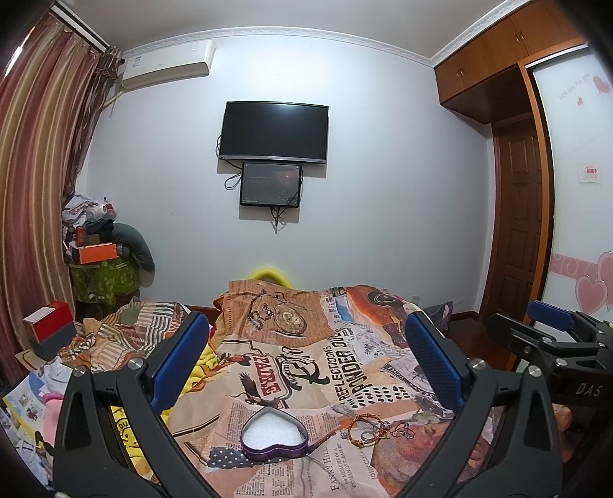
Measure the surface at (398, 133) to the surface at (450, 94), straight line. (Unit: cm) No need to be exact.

68 centimetres

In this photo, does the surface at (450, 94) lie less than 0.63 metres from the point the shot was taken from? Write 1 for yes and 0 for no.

0

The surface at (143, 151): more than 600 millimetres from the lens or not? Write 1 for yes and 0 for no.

1

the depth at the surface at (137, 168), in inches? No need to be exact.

55 inches

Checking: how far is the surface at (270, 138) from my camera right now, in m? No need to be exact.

1.44 metres

